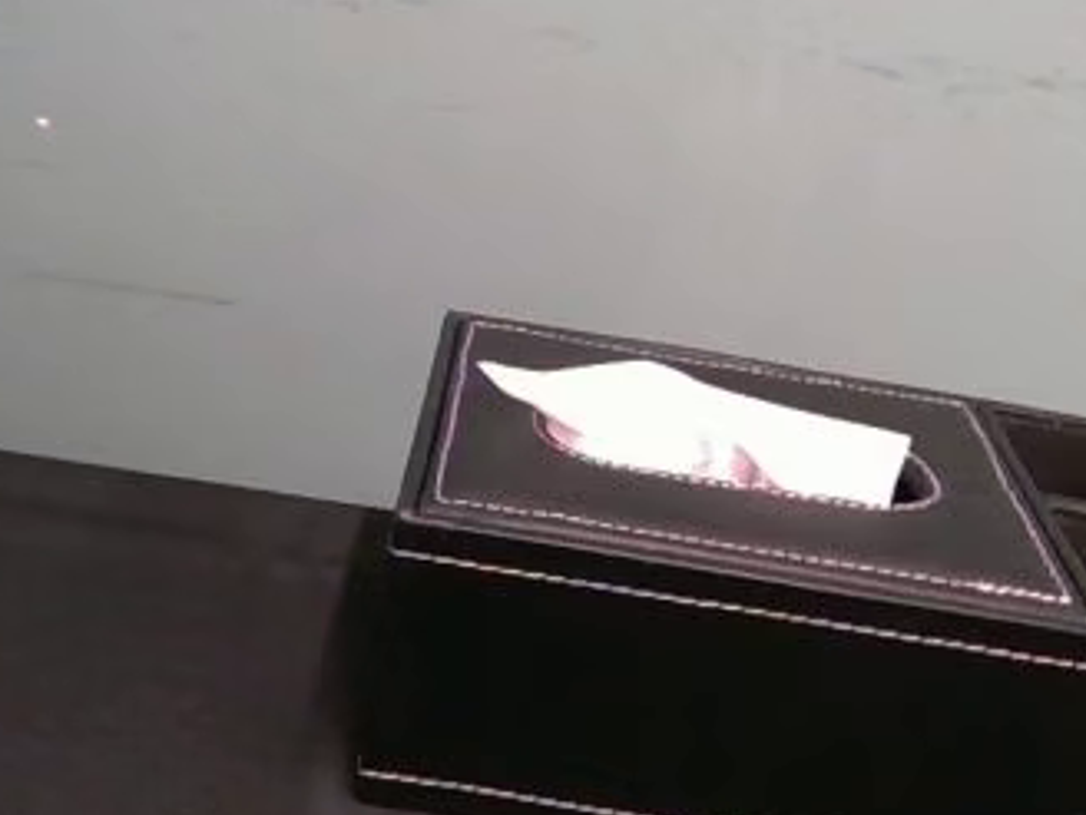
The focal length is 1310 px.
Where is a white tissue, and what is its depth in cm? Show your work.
Pixel: (696, 429)
Opposite edges: (500, 392), (905, 460)
Span in the image = √((905 − 500)² + (460 − 392)²) = 411 px
Real span ≈ 11.1 cm
Depth = focal length × real span / span in the image = 1310 × 11.1 / 411 = 35.4 cm
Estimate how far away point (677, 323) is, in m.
0.715
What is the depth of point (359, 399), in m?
0.762
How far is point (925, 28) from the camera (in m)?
0.628
